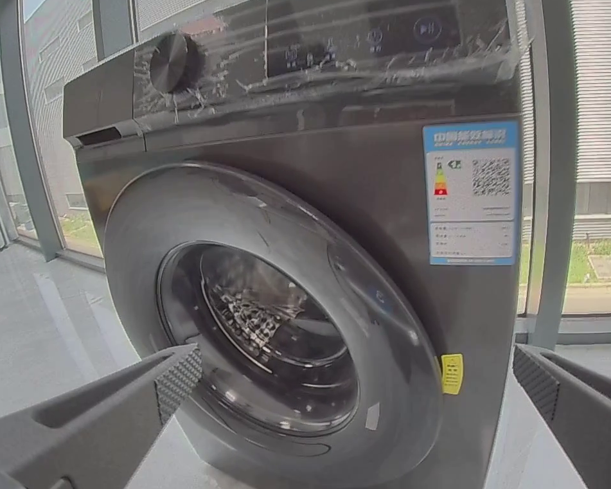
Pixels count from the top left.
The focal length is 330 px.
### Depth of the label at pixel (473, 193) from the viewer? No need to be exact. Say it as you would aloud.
Twenty-two centimetres.

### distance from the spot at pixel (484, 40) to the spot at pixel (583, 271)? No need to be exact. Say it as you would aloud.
Ninety-one centimetres.

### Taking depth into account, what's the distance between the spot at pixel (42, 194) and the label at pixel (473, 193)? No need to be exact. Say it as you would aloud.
Two hundred seventy-one centimetres.

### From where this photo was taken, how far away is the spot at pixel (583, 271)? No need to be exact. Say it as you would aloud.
Seventy-six centimetres.

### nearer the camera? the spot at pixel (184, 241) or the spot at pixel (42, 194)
The spot at pixel (184, 241).

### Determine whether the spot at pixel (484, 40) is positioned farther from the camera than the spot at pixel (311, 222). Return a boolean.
False

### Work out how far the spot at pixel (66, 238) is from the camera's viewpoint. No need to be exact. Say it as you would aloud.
Two hundred twenty-three centimetres.

